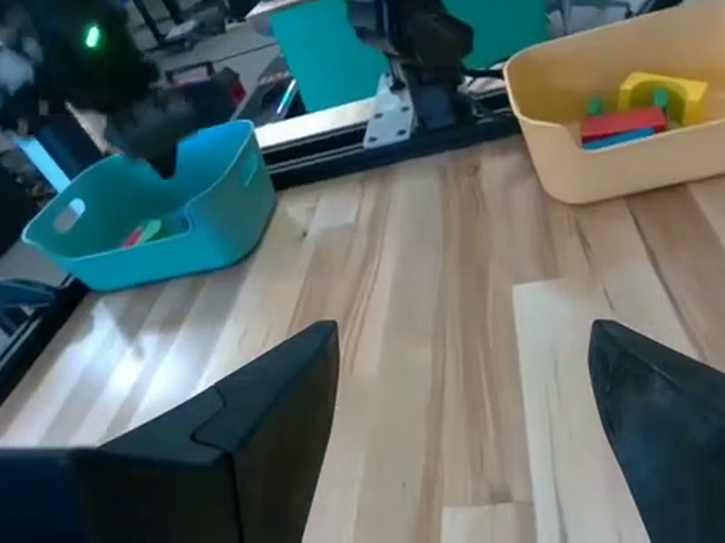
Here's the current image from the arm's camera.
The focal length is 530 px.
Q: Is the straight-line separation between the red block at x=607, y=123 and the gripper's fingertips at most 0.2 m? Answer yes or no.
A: No.
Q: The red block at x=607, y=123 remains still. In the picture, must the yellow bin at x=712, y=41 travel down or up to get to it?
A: Down.
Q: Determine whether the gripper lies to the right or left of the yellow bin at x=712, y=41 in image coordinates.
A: Left.
